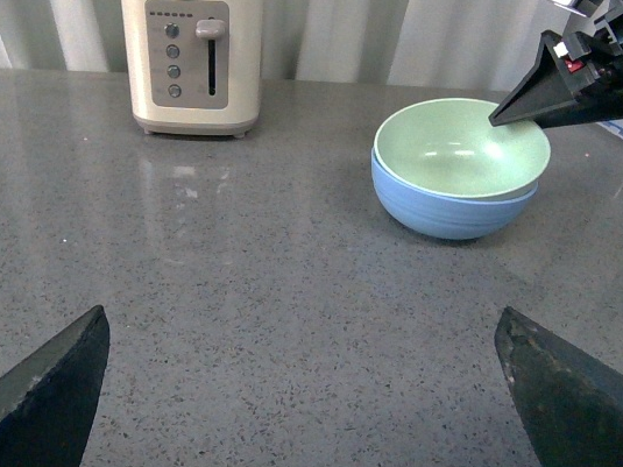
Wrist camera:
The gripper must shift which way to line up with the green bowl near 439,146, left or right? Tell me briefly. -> Should be right.
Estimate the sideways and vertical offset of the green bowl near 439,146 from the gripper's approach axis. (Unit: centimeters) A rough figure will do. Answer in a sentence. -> The alignment correction needed for the green bowl near 439,146 in gripper coordinates is 17 cm right and 8 cm down.
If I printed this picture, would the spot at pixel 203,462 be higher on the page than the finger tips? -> No.
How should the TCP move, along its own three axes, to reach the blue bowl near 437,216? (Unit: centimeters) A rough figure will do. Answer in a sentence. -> In the gripper's frame, the offset from the fingertips to the blue bowl near 437,216 is 13 cm right, 10 cm down and 23 cm forward.
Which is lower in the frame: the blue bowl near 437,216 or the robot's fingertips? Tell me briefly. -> The robot's fingertips are lower in the frame.
